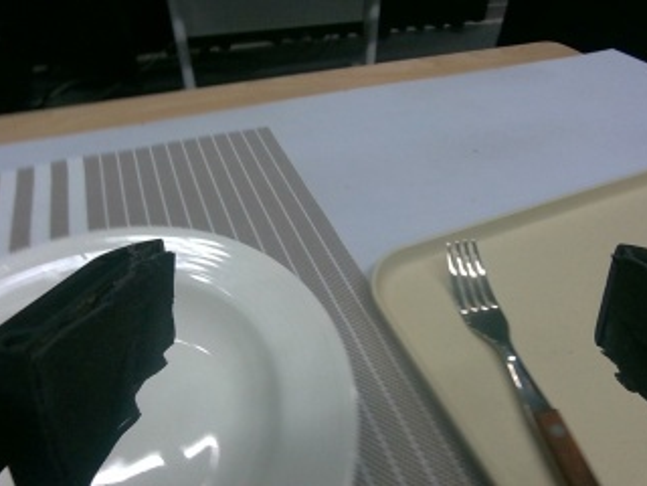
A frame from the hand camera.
- the surface at (425,41) observed depth (inches): 84.6
- straight-line distance the surface at (366,432) to the surface at (631,25) (inches): 42.8
- estimated depth of the surface at (583,264) (inches): 10.9
- the surface at (265,462)–the surface at (575,219) distance (inches): 10.5
